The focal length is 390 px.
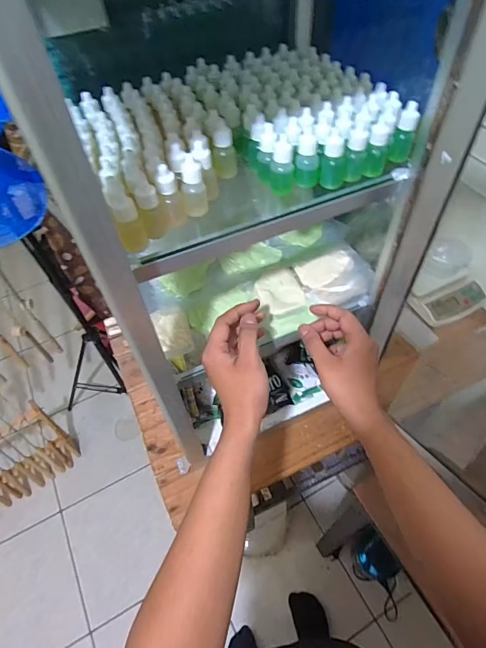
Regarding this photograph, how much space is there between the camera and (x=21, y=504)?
140.7 centimetres

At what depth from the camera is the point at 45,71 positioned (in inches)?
7.82

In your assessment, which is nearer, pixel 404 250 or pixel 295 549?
pixel 404 250

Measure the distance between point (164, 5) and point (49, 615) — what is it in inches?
64.63

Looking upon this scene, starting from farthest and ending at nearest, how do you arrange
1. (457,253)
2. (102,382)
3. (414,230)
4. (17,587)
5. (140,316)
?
(102,382), (17,587), (457,253), (414,230), (140,316)

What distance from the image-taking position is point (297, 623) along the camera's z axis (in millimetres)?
1163

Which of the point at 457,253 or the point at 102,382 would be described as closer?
the point at 457,253

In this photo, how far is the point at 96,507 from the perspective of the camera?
1428 millimetres

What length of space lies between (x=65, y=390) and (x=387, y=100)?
161.4 cm

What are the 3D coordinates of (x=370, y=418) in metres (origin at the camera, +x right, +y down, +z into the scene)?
(0.139, 0.103, 0.423)

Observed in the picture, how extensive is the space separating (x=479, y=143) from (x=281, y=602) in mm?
1366

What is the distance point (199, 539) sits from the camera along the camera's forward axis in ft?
1.197

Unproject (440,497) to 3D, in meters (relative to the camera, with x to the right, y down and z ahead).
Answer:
(0.190, 0.167, 0.374)

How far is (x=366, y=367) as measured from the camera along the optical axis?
1.429 ft

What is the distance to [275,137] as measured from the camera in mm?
363

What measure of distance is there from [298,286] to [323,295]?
4.1 cm

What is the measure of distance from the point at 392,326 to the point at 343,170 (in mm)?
233

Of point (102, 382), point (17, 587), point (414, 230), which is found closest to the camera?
point (414, 230)

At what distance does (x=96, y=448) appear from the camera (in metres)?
1.524

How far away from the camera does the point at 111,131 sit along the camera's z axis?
1.261 feet

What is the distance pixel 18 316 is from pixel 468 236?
3.792ft

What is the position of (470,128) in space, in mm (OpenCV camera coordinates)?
(186, -160, 318)

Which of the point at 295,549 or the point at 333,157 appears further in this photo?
the point at 295,549
